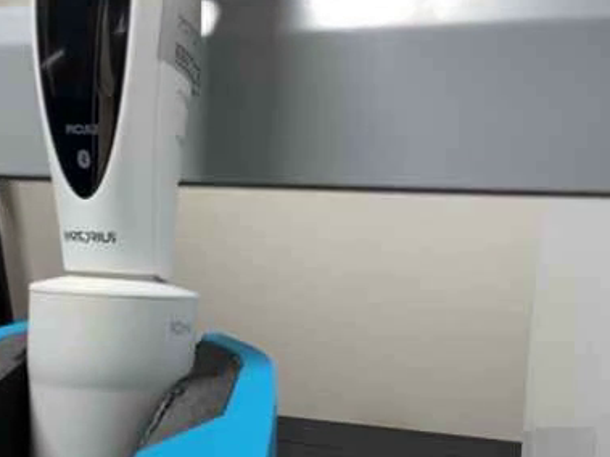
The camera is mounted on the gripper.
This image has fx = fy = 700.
Question: Please give distance of the pipette located at (116, 145) from the spot at (343, 354). In mm, please.
Answer: 833

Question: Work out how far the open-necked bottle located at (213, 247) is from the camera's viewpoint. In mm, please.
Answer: Not visible

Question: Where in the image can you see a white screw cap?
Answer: No white screw cap in view

